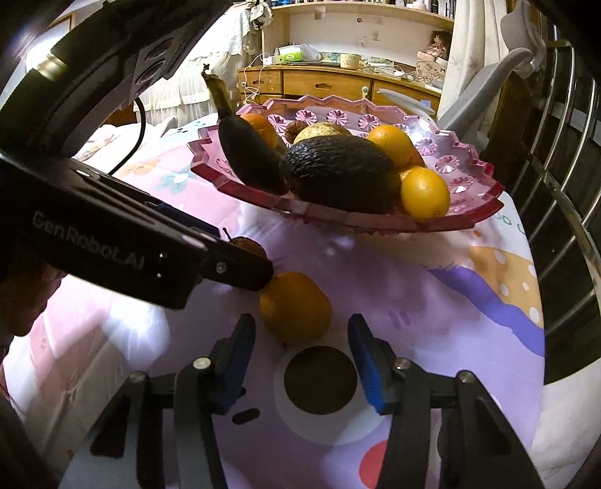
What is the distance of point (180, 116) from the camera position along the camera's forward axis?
1340 millimetres

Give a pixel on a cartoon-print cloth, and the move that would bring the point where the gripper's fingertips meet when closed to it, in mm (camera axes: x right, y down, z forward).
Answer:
(432, 301), offset (93, -6, 15)

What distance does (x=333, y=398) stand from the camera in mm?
108

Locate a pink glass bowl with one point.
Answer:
[470,222]

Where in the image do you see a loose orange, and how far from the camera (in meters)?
(295,309), 0.107 meters

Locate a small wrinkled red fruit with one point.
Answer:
[250,243]

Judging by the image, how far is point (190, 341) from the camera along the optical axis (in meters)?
0.126

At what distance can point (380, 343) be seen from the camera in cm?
9.0

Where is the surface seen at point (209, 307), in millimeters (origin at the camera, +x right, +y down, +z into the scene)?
(-61, 32, 142)

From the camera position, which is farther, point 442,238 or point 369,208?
point 442,238

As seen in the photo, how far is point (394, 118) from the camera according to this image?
0.803 ft

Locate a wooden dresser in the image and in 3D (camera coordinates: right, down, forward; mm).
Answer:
[331, 85], at (144, -843, 877)

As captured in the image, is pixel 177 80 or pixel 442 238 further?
pixel 177 80

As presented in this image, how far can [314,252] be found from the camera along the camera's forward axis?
173 millimetres

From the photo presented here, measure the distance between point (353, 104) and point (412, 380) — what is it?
32.1 cm

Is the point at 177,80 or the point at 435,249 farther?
the point at 177,80

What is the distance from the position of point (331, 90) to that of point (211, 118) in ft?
2.533

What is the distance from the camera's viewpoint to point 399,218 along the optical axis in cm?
9.3

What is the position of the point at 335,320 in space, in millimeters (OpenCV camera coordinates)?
(21, 38, 138)

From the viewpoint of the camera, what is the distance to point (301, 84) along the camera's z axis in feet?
3.087

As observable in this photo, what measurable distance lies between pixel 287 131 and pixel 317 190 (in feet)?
0.529

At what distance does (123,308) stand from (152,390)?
0.115m
